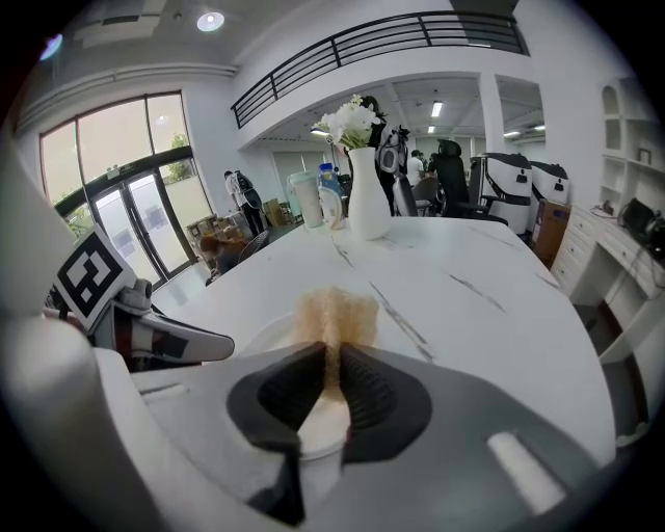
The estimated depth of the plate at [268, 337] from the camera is 18.2 cm.
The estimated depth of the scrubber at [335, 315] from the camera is 11.7 cm.
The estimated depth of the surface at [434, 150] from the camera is 373.3 cm.
